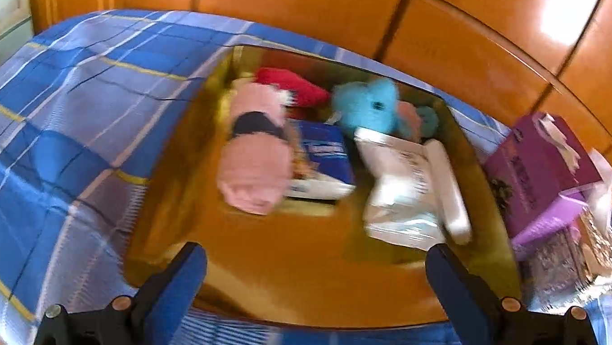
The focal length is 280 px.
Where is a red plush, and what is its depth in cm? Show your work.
Position in the image: (291, 81)
Edge pixels: (258, 71), (318, 105)
Apparent span = sqrt((318 - 258)^2 + (105 - 71)^2) = 69 px
Actual span ≈ 7.6 cm
Depth = focal length * actual span / apparent span = 280 * 7.6 / 69 = 30.8 cm
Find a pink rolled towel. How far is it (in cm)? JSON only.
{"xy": [253, 160], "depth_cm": 19.1}
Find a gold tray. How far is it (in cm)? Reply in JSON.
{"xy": [300, 292], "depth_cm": 17.6}
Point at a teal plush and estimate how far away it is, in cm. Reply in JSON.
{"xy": [367, 106], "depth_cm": 26.8}
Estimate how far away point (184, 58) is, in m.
0.338
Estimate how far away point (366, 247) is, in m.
0.214
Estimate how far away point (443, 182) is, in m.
0.230
